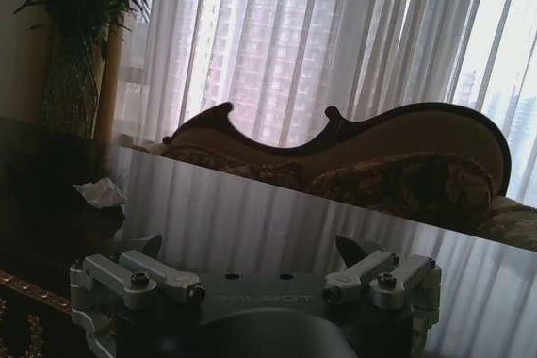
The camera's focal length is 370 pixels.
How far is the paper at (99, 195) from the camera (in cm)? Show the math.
Physical size ≈ 3.0 cm
Opposite edges: (96, 182), (102, 208)
Size in the image = √((102 − 96)² + (208 − 182)²) = 27 px
Depth = focal length × physical size ÷ size in the image = 370 × 3.0 ÷ 27 = 41.1 cm
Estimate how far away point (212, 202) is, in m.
0.538
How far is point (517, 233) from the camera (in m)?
1.158
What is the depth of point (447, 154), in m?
1.462
